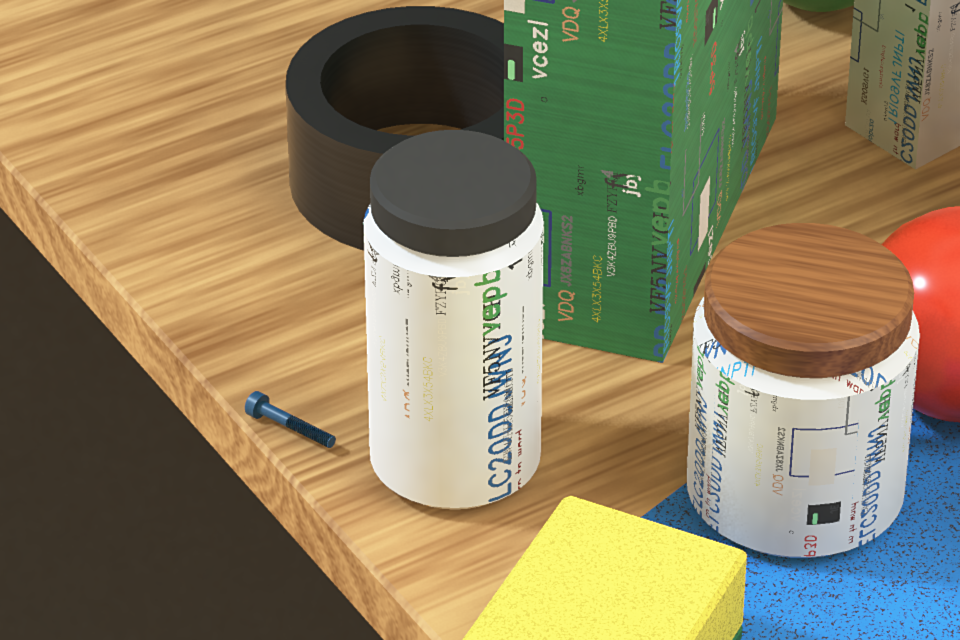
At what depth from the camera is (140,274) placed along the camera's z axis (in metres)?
1.376

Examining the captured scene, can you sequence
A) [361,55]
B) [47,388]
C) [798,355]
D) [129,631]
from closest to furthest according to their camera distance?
1. [798,355]
2. [361,55]
3. [47,388]
4. [129,631]

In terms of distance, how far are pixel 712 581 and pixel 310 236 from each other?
28.3cm

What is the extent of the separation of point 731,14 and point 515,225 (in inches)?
6.80

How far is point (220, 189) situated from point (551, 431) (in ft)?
0.644

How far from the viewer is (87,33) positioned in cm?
150.6

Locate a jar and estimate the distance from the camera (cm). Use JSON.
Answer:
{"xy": [802, 390], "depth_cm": 119.6}

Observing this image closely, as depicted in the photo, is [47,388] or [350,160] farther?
[47,388]

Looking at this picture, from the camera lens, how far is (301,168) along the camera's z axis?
1.391 m

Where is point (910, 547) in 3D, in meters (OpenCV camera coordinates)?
(0.150, 0.079, 1.252)

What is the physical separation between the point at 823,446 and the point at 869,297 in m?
0.052

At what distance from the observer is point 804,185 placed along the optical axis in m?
1.420

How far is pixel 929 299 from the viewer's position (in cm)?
126.1

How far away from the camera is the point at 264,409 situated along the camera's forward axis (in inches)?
51.26

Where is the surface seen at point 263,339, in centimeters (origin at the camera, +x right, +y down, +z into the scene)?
(-8.1, 0.7, 134.4)

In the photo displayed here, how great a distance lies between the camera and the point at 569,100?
4.176 ft

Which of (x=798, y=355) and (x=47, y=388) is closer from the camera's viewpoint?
(x=798, y=355)

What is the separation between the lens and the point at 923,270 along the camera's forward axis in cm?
126.6
